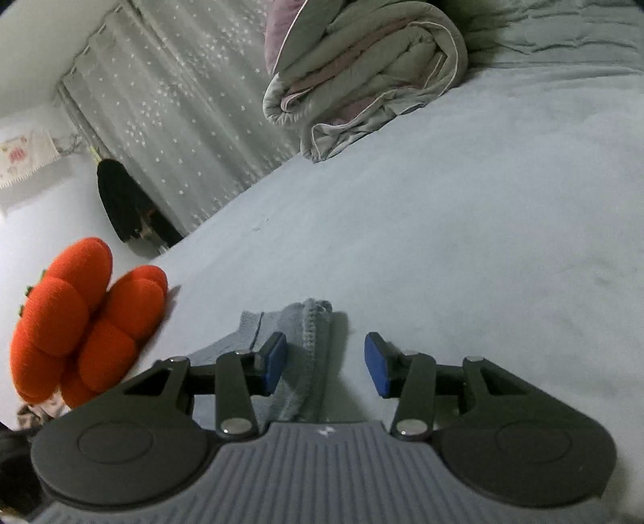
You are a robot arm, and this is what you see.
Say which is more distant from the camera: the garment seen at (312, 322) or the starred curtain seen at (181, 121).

The starred curtain

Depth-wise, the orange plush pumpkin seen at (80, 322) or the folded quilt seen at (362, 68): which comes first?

The orange plush pumpkin

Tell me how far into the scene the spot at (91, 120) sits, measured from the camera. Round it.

168 centimetres

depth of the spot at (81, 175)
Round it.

171 centimetres

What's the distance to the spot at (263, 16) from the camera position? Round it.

150 centimetres

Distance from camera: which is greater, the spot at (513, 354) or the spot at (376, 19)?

The spot at (376, 19)

